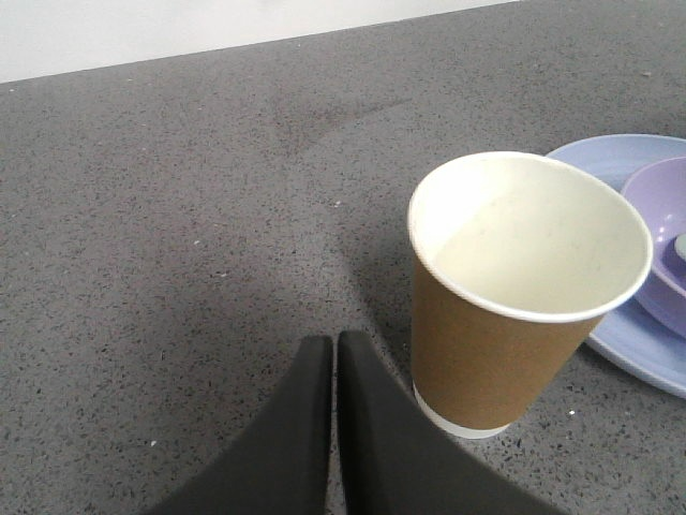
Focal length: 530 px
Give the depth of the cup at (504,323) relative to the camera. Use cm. The cup at (504,323) sits about 18.1 cm away.
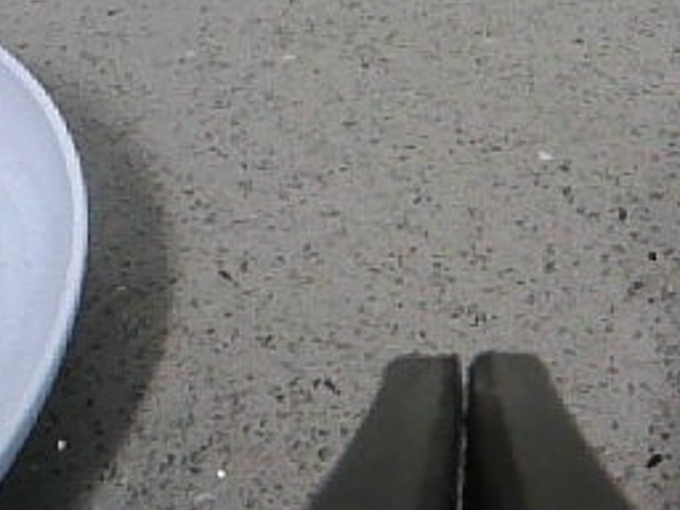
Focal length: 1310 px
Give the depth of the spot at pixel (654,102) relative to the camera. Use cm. The spot at pixel (654,102) sits about 33.1 cm away.
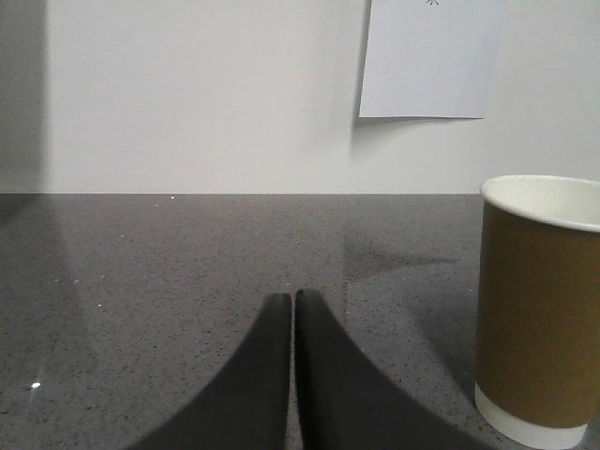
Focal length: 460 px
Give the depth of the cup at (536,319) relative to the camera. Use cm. The cup at (536,319) sits about 21.9 cm away.
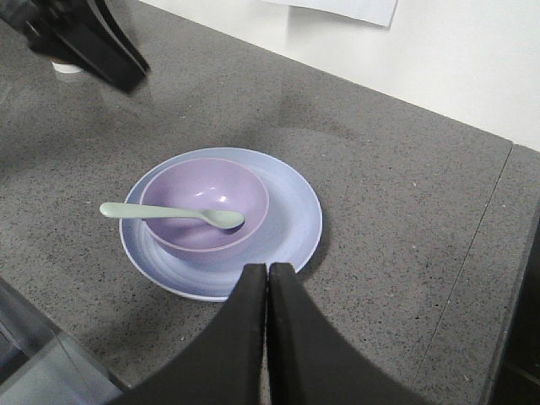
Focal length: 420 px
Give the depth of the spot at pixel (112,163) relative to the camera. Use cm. The spot at pixel (112,163) sits about 54.1 cm away.
